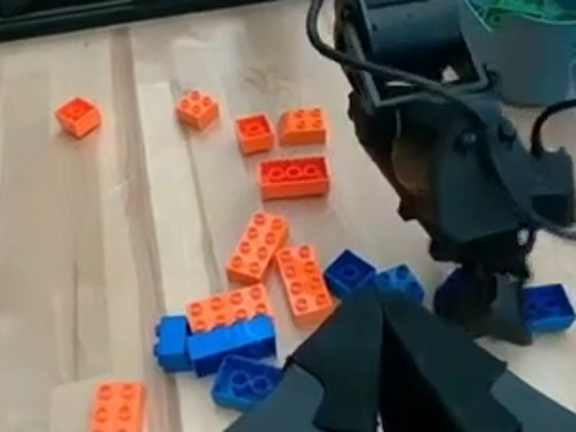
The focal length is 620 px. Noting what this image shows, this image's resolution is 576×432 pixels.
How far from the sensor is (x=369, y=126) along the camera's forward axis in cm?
38.7

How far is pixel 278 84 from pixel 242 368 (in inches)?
13.59

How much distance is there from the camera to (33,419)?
462mm

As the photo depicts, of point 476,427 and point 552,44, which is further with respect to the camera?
point 552,44

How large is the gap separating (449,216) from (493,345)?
0.188m

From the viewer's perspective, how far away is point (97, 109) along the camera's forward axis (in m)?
0.671

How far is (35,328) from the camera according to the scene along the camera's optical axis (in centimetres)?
50.9

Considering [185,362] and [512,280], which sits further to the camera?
[185,362]

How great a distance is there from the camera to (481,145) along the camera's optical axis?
33.3 centimetres

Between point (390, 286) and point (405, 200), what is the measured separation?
9.7 cm

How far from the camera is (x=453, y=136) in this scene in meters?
0.330

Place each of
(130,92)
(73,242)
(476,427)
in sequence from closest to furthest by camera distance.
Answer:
(476,427), (73,242), (130,92)

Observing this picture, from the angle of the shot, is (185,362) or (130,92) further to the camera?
(130,92)

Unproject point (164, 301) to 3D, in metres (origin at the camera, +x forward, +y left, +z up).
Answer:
(0.518, 0.101, -0.070)

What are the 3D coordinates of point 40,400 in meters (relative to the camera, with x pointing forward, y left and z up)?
(0.471, 0.182, -0.136)

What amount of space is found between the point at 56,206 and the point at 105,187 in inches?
1.86

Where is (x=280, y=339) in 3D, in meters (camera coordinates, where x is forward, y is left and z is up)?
(0.491, 0.005, -0.097)

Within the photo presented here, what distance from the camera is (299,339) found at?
0.490 meters

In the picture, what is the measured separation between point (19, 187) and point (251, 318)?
28.1 cm

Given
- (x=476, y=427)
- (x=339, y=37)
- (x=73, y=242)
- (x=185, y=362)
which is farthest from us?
(x=73, y=242)

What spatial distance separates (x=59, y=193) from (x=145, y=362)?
0.671ft

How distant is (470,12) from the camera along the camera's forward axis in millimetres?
645

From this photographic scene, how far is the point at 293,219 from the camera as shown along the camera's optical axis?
56.7cm
